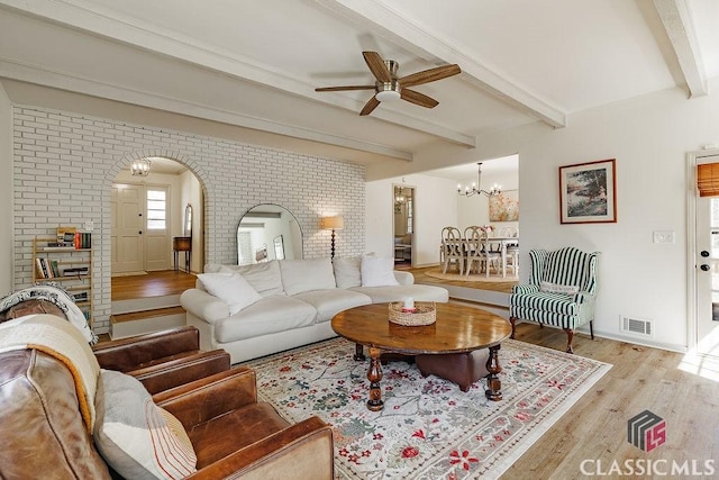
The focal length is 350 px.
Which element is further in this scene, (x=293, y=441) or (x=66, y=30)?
(x=66, y=30)

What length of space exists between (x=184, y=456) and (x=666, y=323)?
4261mm

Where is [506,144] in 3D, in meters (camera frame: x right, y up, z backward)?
(1.96, 1.28, -4.68)

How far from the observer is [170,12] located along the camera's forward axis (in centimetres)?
226

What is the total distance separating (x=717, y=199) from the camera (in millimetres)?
3150

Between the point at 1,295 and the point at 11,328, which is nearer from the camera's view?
the point at 11,328

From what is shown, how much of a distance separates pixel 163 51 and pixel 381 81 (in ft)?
5.20

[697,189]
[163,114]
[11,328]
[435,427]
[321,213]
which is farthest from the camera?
[321,213]

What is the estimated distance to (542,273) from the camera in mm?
4074

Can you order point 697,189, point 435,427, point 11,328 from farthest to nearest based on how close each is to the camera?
point 697,189
point 435,427
point 11,328

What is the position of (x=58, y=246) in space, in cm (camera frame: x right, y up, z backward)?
(-328, -7, -382)

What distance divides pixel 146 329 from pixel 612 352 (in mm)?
4939

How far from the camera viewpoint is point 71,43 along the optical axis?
2580 millimetres

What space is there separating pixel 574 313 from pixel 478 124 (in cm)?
255

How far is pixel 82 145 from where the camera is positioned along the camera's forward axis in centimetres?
403

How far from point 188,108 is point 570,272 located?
14.8 ft

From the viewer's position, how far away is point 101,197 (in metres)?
4.16

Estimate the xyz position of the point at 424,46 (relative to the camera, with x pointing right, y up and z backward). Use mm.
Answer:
(448, 1340, -2424)

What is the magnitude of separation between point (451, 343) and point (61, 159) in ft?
14.9

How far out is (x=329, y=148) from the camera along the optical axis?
5762 mm

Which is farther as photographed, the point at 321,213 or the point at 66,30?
the point at 321,213

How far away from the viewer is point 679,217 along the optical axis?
3.34 metres

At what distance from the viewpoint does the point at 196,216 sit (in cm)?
709
